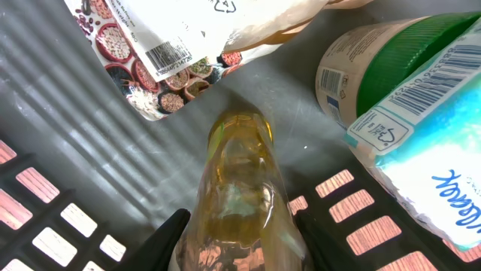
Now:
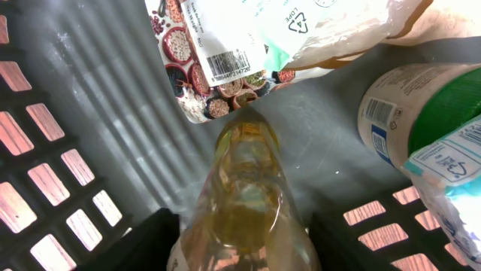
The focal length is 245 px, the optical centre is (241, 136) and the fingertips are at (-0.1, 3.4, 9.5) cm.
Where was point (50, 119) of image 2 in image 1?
out of view
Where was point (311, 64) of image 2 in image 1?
[256, 42]
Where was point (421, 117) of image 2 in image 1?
[363, 82]
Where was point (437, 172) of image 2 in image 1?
[369, 141]
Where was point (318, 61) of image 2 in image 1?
[262, 38]
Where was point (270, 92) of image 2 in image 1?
[222, 77]
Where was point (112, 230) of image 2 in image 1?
[87, 241]
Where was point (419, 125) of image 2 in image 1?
[363, 91]
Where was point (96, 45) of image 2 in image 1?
[30, 55]
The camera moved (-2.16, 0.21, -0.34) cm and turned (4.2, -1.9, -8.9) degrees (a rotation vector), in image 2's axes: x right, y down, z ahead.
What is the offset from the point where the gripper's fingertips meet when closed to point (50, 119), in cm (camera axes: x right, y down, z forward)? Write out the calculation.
In image 1: out of view, so can't triangulate
Estimated depth ≈ 16.0 cm
Right of the camera = (x - centre x) * depth / focal length = (50 - 241) * 16.0 / 245 = -12.5 cm
Down from the camera = (y - centre y) * depth / focal length = (119 - 136) * 16.0 / 245 = -1.1 cm
Offset = (right, down, depth) - fingertips = (-12.5, -1.1, 16.0) - (-0.1, 3.4, 9.5) = (-12.4, -4.5, 6.5) cm
Between the fingers? no
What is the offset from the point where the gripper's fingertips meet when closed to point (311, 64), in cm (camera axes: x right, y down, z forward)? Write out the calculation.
In image 1: (256, 42)
Lens distortion: small
With the camera's turn undone = (256, 42) rotated by (-4.2, 1.9, 8.9) degrees = (276, 66)
Shift in x = 276 - 311 = -35 px
Pixels from centre = 276 - 241 = 35 px
Depth = (focal length * move right - pixels from centre * move ahead) / shift = (245 * (-2.16) - 35 * (-0.34)) / (-35) = (-529.2 - (-11.9)) / (-35) = -517.3 / (-35) = 14.8 cm
Right of the camera = (x - centre x) * depth / focal length = (311 - 241) * 14.8 / 245 = 4.2 cm
Down from the camera = (y - centre y) * depth / focal length = (64 - 136) * 14.8 / 245 = -4.3 cm
Offset = (right, down, depth) - fingertips = (4.2, -4.3, 14.8) - (-0.1, 3.4, 9.5) = (4.3, -7.7, 5.3) cm
Between the fingers? no
